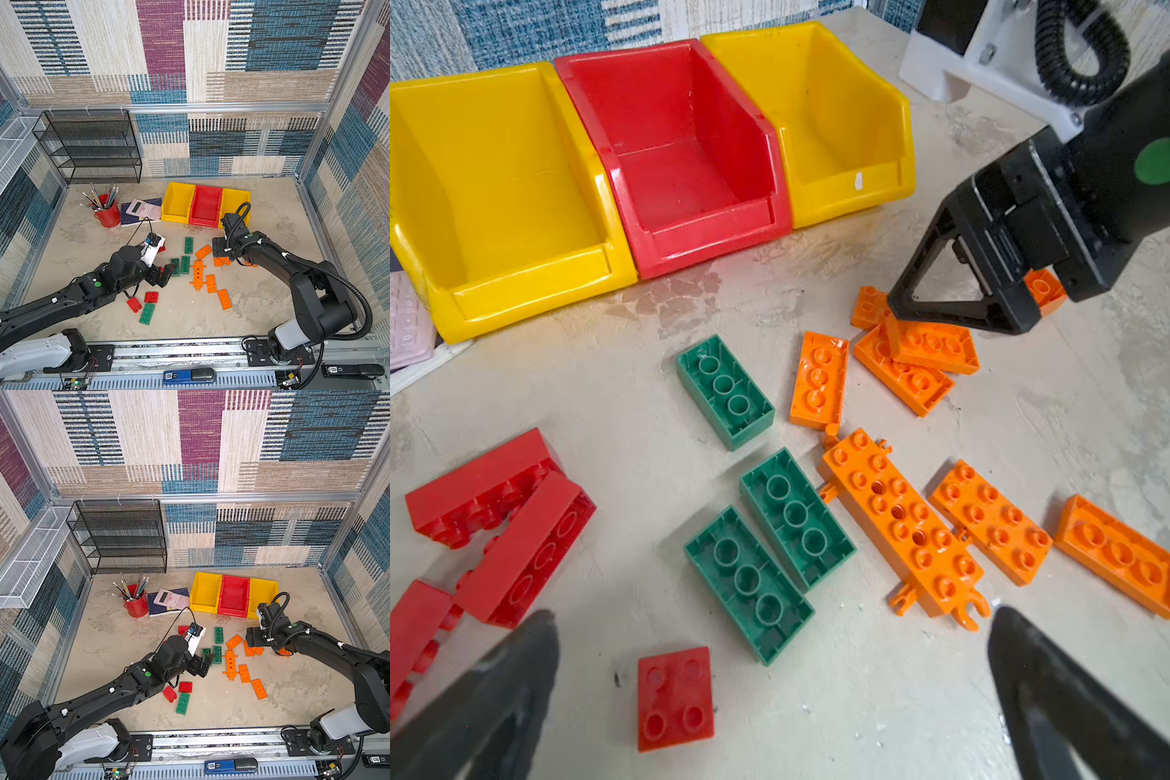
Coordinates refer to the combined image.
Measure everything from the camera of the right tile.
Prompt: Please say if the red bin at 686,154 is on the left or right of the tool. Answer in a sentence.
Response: The lateral correction needed for the red bin at 686,154 is to the left.

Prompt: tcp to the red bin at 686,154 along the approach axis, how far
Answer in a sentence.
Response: Projected onto the approach axis, the distance from the fingertips to the red bin at 686,154 comes to 397mm.

